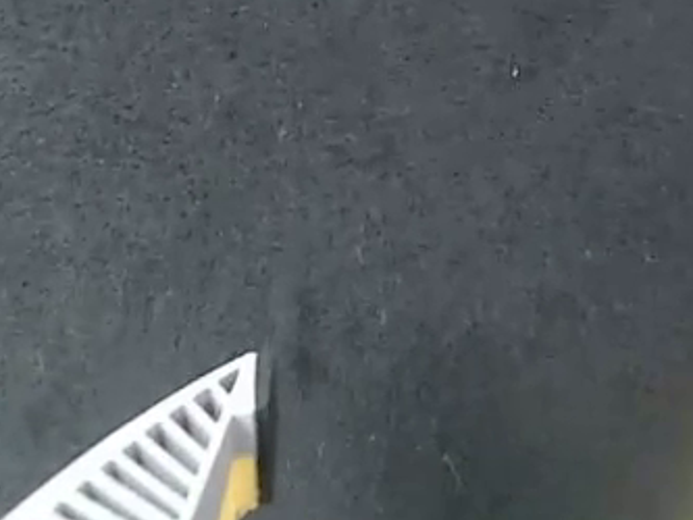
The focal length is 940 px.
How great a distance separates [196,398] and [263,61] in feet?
0.430

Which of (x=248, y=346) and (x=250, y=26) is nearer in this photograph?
(x=248, y=346)

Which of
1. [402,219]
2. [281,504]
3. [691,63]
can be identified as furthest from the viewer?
[691,63]

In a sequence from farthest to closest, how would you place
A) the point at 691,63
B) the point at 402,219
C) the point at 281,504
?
the point at 691,63 > the point at 402,219 > the point at 281,504

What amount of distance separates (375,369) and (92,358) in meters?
0.059

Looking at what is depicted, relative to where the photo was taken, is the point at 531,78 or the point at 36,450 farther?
the point at 531,78

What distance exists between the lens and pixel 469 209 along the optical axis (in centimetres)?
21.5

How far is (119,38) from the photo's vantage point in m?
0.228

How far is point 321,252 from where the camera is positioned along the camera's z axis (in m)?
0.209

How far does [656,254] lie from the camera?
8.42 inches

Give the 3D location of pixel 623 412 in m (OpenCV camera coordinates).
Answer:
(0.057, 0.031, 0.200)

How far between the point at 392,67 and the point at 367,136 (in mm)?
20

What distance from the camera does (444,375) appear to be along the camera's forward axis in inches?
7.88

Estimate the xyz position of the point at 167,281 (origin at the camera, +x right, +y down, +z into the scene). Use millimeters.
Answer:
(-39, 5, 205)

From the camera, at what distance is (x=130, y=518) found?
0.311 ft

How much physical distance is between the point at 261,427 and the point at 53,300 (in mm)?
101

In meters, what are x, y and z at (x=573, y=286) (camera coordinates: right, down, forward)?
(0.050, 0.006, 0.210)

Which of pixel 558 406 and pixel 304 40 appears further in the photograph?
pixel 304 40

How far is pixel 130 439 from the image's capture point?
0.105 metres

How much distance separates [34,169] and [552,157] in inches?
4.71

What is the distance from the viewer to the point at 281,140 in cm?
21.9

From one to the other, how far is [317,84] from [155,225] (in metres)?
0.052

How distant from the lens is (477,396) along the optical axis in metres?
0.199
